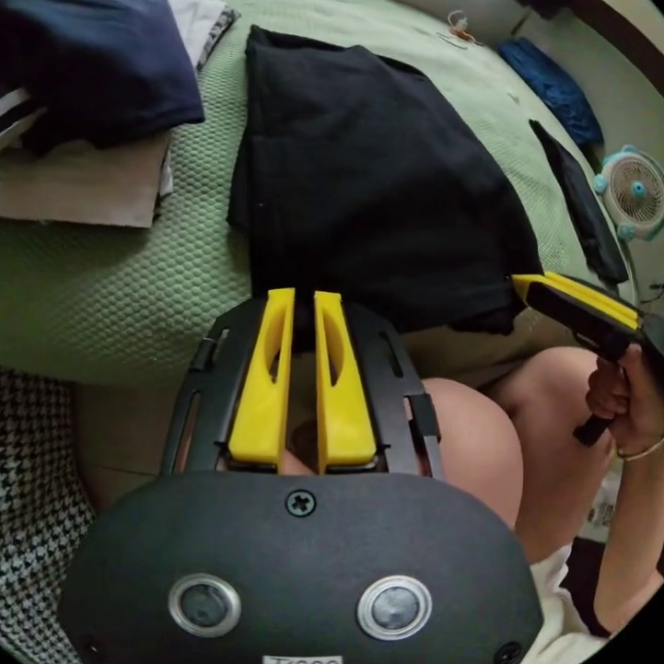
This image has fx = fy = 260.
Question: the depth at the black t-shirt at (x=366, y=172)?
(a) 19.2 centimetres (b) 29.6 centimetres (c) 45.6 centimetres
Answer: a

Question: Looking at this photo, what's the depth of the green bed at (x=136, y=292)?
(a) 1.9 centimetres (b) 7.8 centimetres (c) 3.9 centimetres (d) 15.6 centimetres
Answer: d

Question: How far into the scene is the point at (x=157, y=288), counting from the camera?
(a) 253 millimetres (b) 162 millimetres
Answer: b

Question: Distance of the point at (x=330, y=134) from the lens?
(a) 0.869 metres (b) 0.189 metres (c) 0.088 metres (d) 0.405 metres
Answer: b

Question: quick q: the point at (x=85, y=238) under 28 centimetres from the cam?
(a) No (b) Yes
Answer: b

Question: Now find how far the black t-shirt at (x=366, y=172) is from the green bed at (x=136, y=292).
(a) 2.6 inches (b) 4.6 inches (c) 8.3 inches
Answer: c

